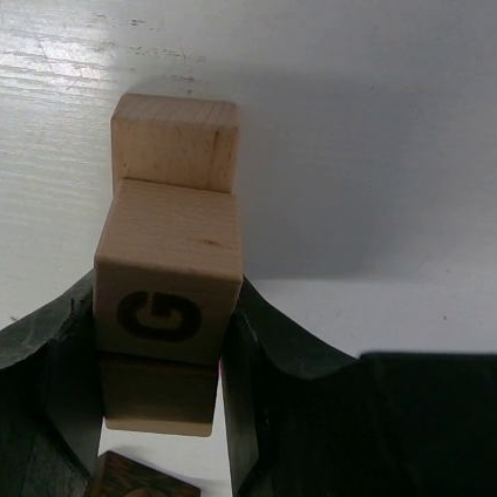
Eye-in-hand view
end effector tip to the longer tan block located at (168, 261) distance: 0.057 m
lateral move to align with the lettered tan block located at (149, 396): Left: 0.003 m
